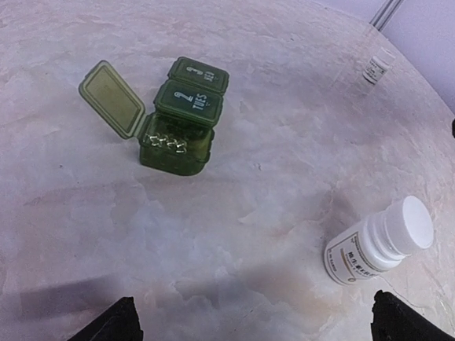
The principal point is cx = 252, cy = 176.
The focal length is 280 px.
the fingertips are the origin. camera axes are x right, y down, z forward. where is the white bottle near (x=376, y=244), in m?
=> (0.062, -0.016, 0.036)
